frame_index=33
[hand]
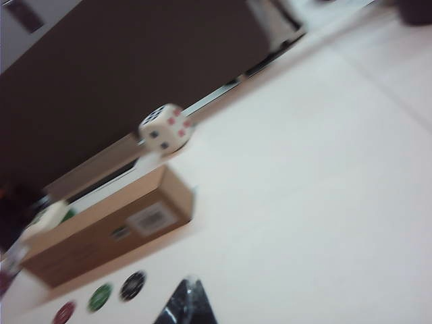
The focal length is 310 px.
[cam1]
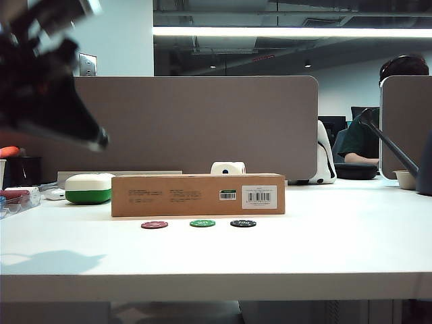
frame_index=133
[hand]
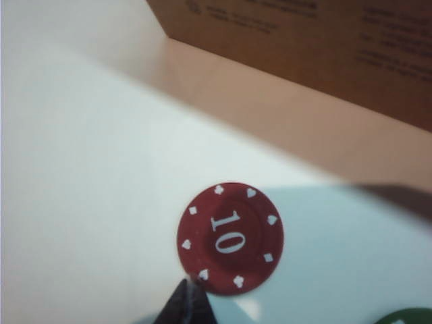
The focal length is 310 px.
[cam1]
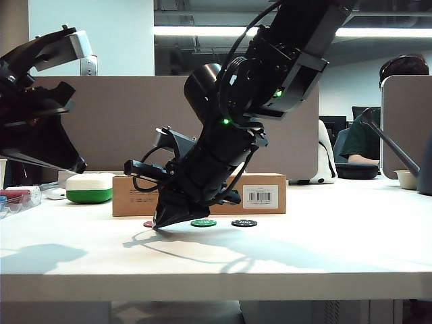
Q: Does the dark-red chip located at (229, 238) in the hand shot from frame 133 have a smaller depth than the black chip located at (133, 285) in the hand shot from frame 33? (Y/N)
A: Y
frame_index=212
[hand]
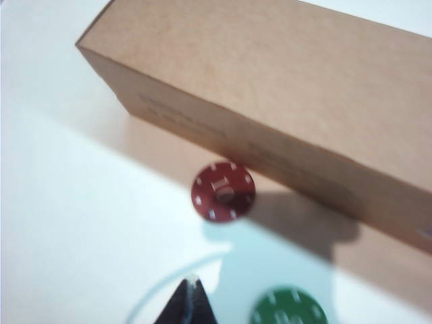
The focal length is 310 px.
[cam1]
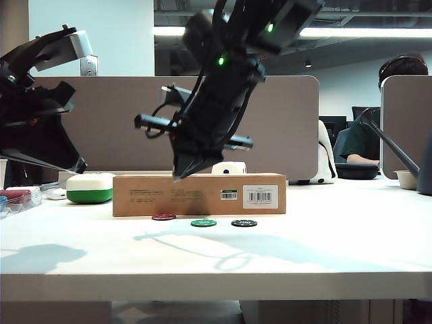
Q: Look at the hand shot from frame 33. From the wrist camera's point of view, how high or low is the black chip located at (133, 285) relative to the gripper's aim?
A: Down: 24.4 centimeters
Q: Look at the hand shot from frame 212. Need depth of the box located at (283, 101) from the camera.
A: 12.4 centimeters
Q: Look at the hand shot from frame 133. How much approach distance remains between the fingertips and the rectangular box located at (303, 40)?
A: 4.1 centimeters
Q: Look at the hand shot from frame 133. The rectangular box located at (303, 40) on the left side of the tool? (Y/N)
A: N
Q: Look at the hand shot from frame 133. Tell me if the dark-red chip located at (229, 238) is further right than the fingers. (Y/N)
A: Y
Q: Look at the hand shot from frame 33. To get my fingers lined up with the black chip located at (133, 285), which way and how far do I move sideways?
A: Left: 10.1 centimeters
